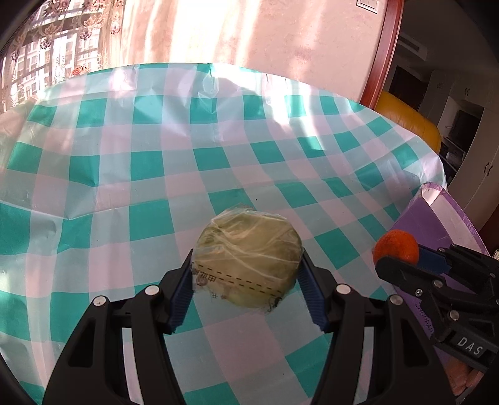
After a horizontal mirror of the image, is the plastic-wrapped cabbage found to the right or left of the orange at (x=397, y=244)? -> right
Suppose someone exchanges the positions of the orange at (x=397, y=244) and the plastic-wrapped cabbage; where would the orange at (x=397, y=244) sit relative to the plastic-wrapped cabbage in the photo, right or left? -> left
